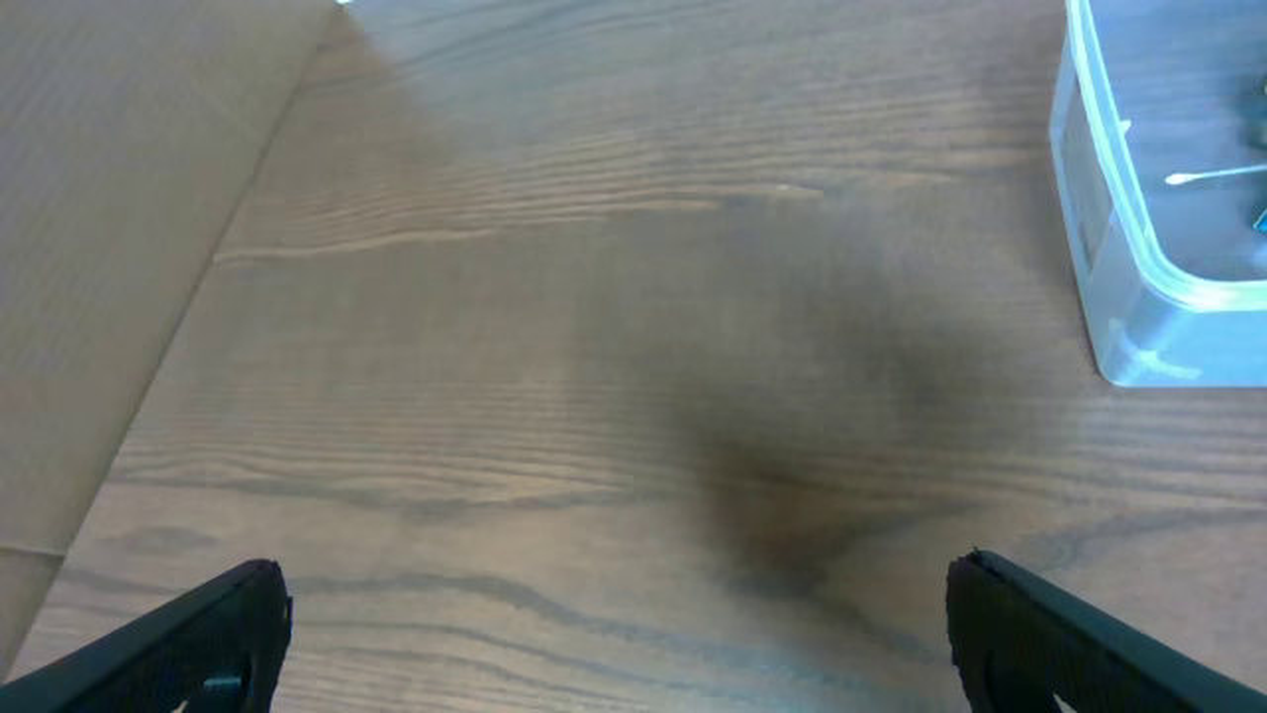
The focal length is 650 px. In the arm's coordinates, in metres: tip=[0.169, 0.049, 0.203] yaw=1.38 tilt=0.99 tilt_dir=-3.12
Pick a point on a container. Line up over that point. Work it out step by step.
Container: at (1159, 107)
Where the gripper would land: (789, 667)
Offset right in the picture ≈ 0.221 m
Offset up in the picture ≈ 0.265 m
Picture right, in the arm's axes = (cos(yaw), sin(yaw)) = (cos(1.38), sin(1.38)) = (0.190, 0.982)
Picture up, in the arm's axes = (-sin(yaw), cos(yaw)) = (-0.982, 0.190)
Move = offset right × picture right + offset up × picture up = 0.221 × (0.190, 0.982) + 0.265 × (-0.982, 0.190) = (-0.218, 0.267) m
New position = tip + move = (0.169, 0.049) + (-0.218, 0.267) = (-0.049, 0.316) m
Distance to move = √((-0.218)² + 0.267²) = 0.345 m
Lined up to begin with (within 0.02 m)? 0.345 ≥ 0.02, so no
